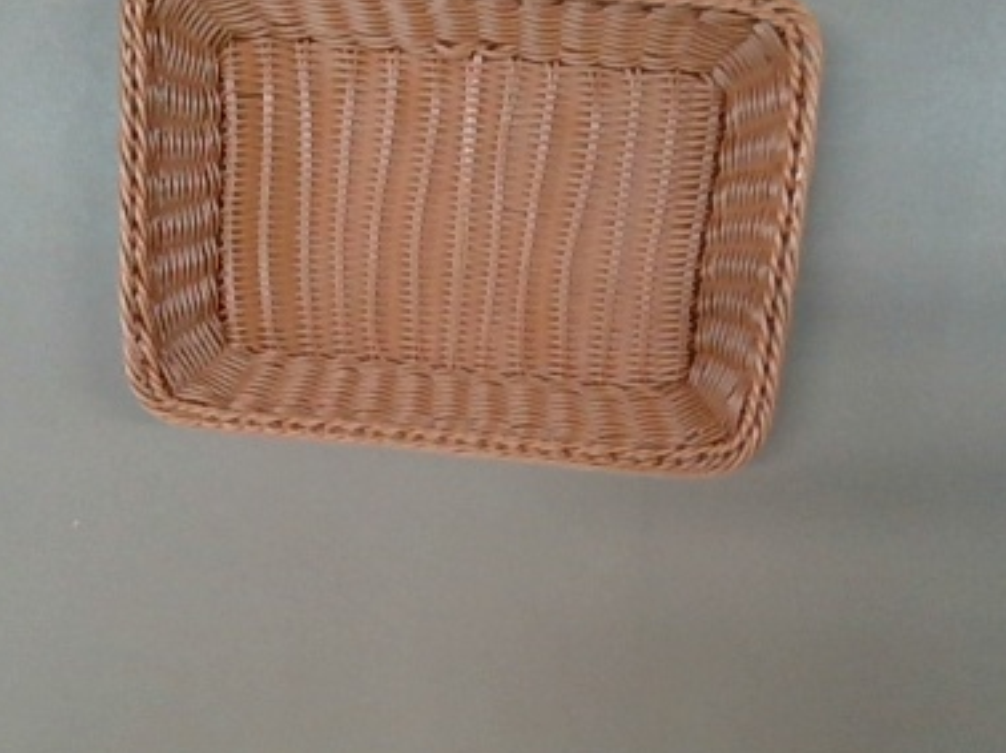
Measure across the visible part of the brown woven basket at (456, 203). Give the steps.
True size ≈ 34.4 cm
Edge pixels: (123, 172), (796, 236)
Size in pixels = √((796 - 123)² + (236 - 172)²) = 676 px
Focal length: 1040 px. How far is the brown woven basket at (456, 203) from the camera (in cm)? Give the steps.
Distance = focal length × true size / size in pixels = 1040 × 34.4 / 676 = 52.9 cm
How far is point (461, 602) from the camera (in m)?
0.64
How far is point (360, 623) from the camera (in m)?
0.64
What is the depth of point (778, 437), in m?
0.61
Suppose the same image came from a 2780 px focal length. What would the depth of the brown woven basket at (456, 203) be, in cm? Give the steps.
Distance = focal length × true size / size in pixels = 2780 × 34.4 / 676 = 141.5 cm
